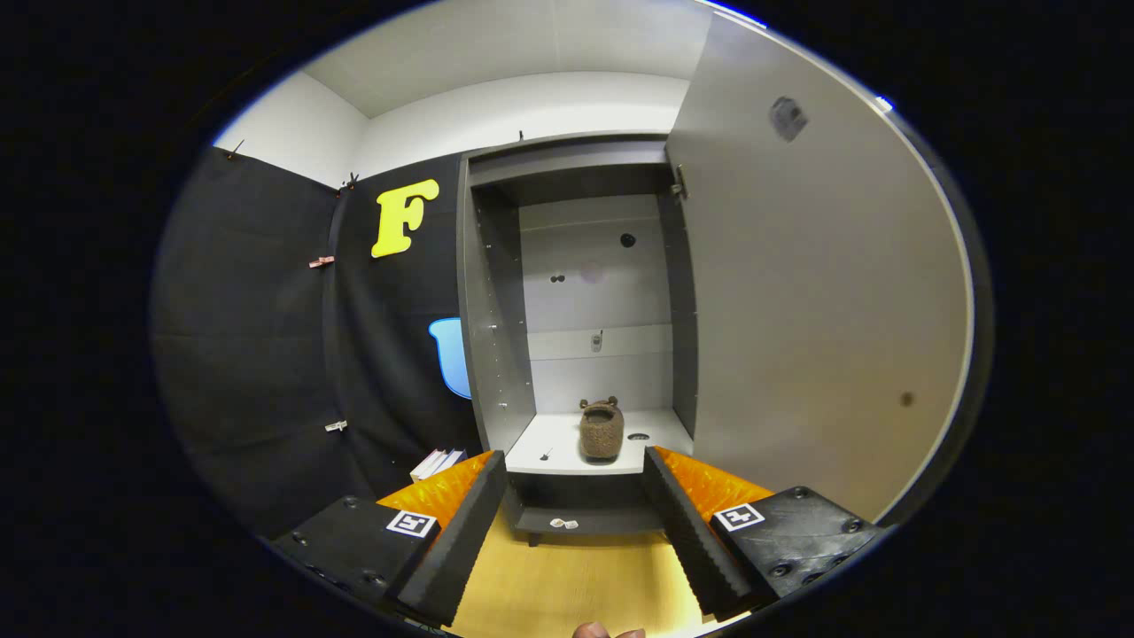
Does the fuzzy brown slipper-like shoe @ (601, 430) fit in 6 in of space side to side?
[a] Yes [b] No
[a] Yes
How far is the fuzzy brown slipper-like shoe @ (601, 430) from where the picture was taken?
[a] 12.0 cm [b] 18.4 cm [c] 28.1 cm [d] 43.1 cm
[d] 43.1 cm
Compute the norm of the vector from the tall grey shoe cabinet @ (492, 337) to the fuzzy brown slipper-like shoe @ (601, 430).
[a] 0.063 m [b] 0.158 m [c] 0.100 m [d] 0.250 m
[d] 0.250 m
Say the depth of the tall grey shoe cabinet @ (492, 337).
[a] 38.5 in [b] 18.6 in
[b] 18.6 in
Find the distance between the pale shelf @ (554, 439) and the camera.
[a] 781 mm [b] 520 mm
[b] 520 mm
